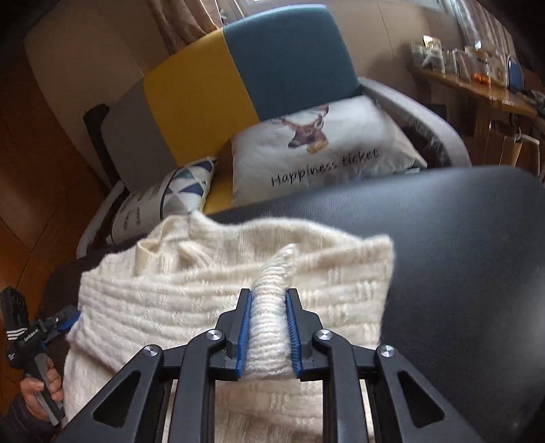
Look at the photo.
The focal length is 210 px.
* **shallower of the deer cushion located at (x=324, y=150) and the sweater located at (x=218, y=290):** sweater
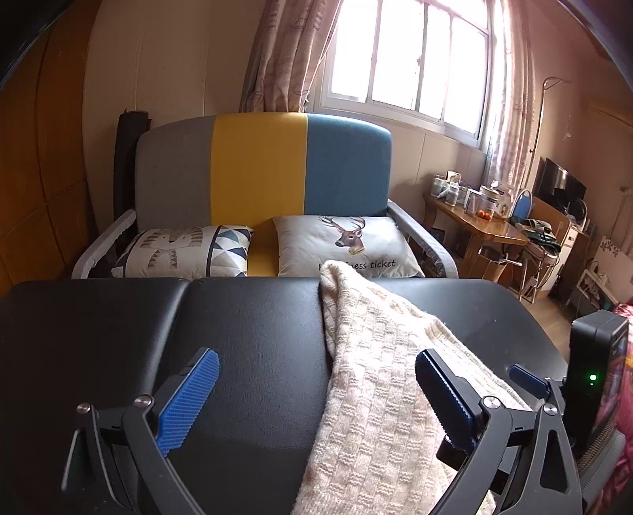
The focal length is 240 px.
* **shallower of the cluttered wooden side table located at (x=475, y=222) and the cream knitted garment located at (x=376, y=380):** cream knitted garment
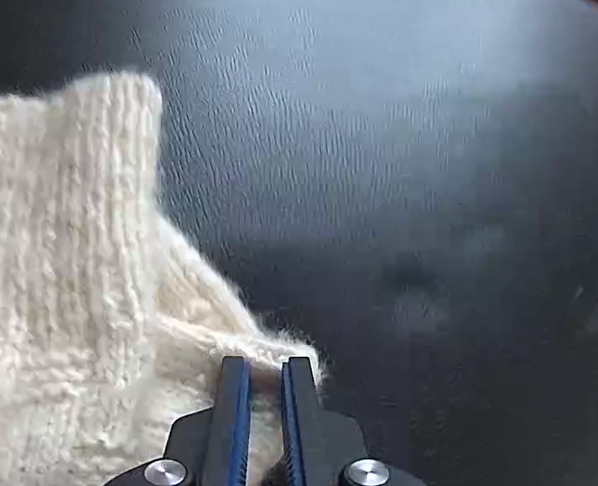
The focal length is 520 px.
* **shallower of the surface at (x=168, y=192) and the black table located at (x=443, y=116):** surface at (x=168, y=192)
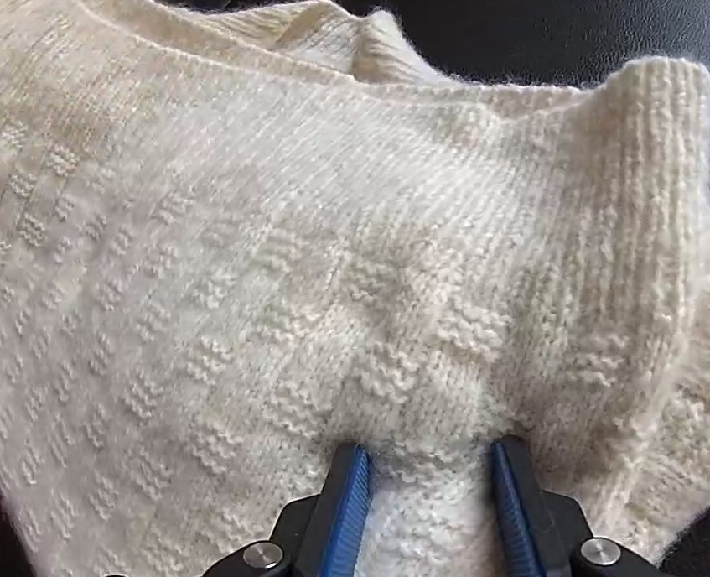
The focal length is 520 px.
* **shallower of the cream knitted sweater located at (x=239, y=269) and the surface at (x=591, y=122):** surface at (x=591, y=122)
